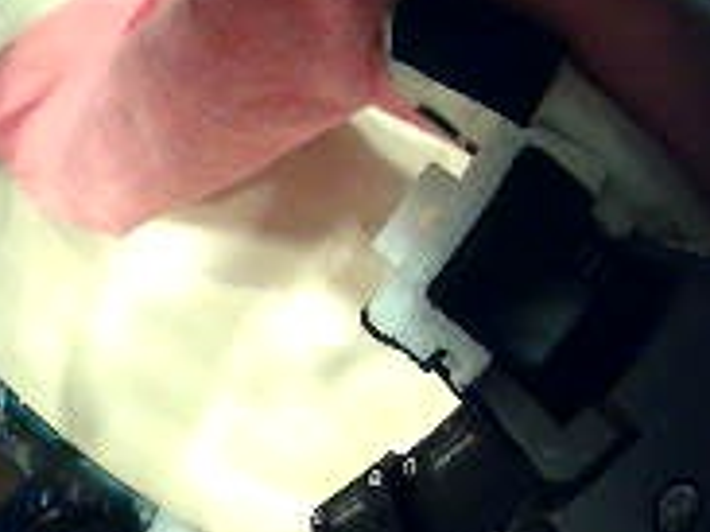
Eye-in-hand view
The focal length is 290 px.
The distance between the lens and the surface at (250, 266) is 9 inches.
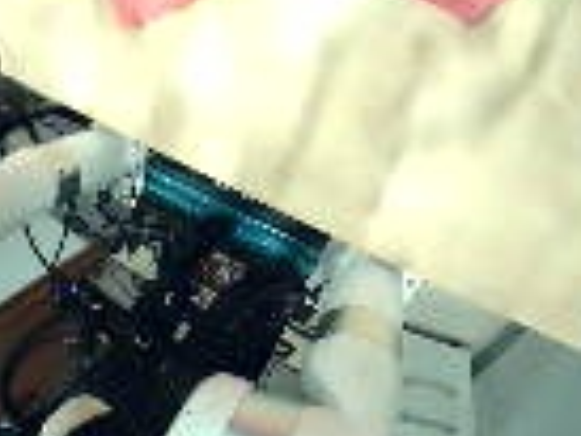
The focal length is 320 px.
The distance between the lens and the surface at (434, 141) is 12 inches.
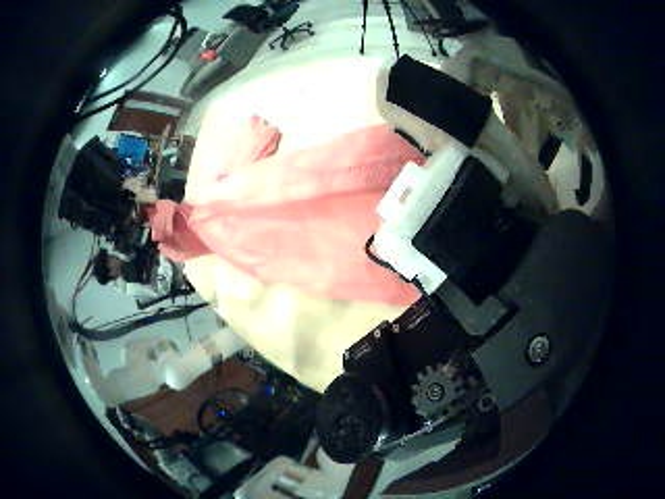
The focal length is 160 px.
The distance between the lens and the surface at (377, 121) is 8 inches.
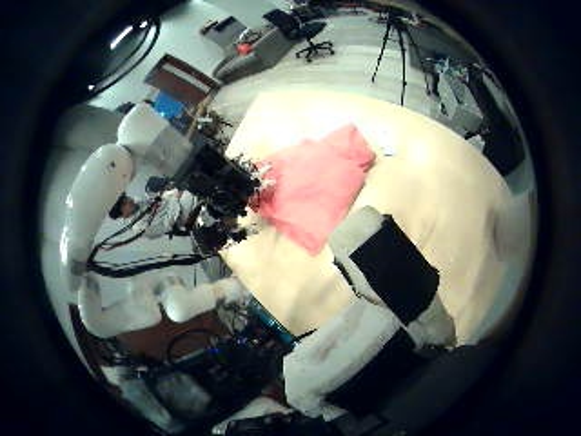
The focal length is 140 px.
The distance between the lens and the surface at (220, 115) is 93 inches.
